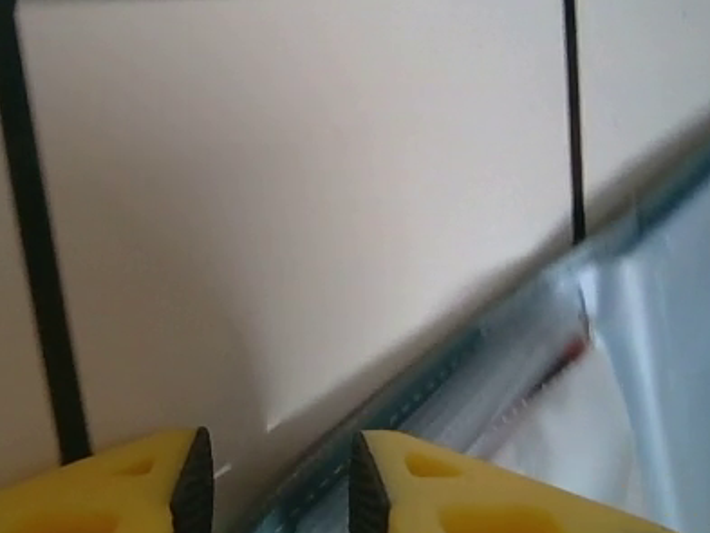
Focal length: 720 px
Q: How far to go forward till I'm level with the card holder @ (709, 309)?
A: Close to 62 millimeters.
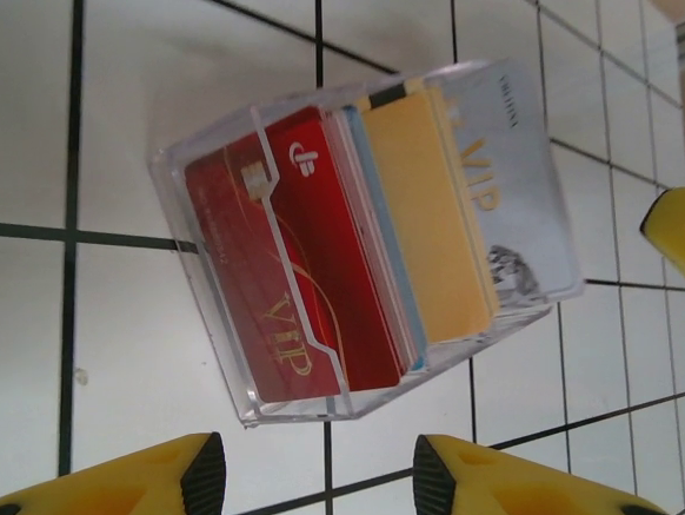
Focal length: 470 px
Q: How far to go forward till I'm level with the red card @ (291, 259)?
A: Close to 66 millimeters.
